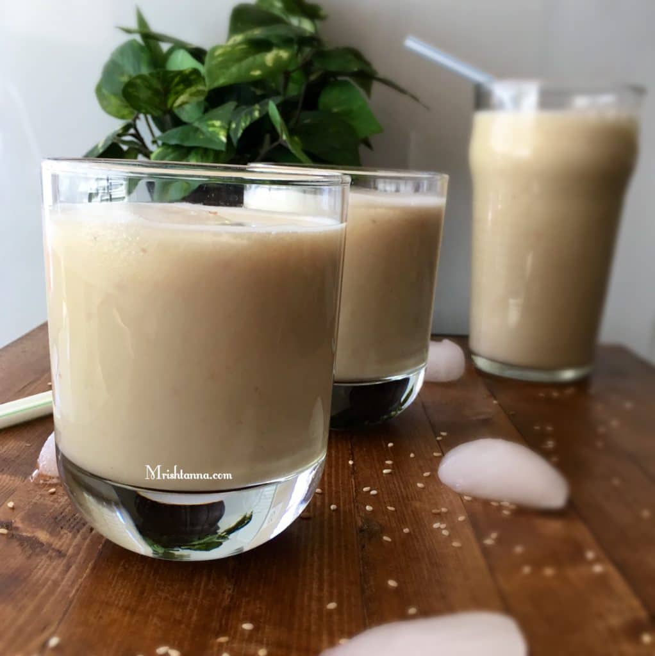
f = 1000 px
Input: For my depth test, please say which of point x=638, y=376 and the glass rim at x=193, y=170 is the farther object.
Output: I'd go with the glass rim at x=193, y=170.
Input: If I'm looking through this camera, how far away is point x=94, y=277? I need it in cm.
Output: Its depth is about 25.6 centimetres.
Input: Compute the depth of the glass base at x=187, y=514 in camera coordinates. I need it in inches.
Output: The depth is 10.5 inches.
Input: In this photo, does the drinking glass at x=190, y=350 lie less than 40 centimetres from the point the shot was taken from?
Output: Yep
